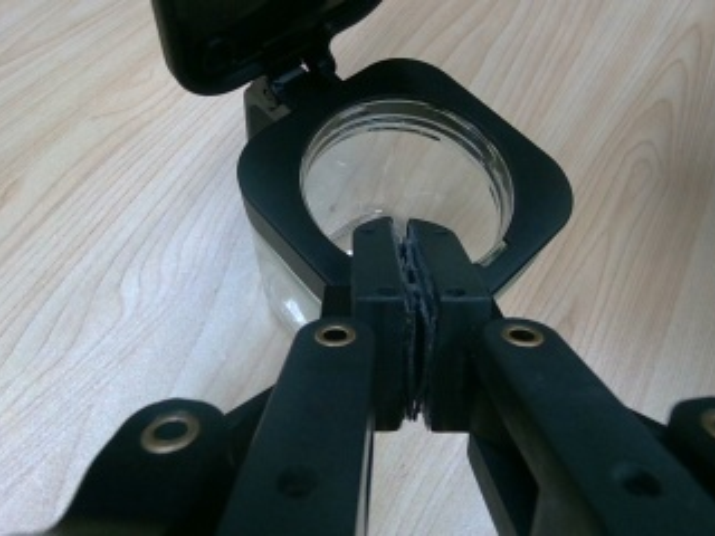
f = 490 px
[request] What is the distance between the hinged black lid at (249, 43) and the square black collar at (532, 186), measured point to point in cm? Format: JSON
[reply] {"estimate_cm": 8.5}
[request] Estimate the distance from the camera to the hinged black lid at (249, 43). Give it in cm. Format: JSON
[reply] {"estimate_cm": 13.0}
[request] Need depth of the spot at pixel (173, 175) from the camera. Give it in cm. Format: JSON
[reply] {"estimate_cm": 22.0}
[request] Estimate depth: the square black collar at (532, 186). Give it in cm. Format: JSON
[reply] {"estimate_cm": 13.0}
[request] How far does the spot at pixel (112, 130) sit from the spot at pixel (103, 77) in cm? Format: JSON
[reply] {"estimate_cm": 3.6}
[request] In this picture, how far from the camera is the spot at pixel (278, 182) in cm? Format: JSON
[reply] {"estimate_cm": 11.7}
